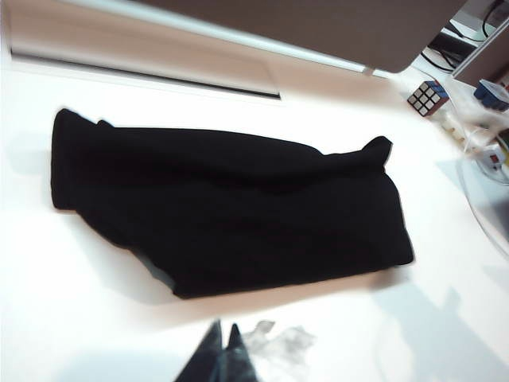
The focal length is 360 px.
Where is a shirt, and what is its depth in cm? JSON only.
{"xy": [223, 212], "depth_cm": 36.2}
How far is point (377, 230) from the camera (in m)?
0.468
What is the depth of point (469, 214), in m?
0.676
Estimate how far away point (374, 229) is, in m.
0.467
